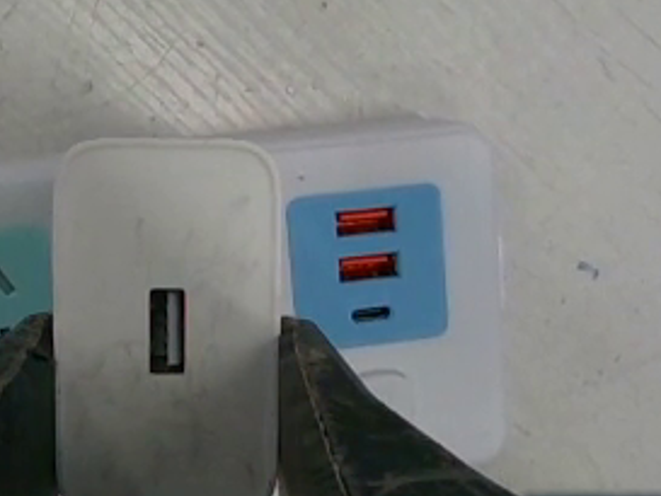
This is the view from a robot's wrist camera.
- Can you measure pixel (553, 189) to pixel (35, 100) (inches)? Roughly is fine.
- 5 in
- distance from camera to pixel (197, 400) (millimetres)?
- 136 mm
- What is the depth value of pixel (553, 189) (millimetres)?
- 251 mm
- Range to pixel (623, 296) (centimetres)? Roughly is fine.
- 26 cm
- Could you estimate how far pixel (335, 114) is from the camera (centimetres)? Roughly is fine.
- 23 cm
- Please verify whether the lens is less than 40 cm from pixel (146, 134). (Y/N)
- Y
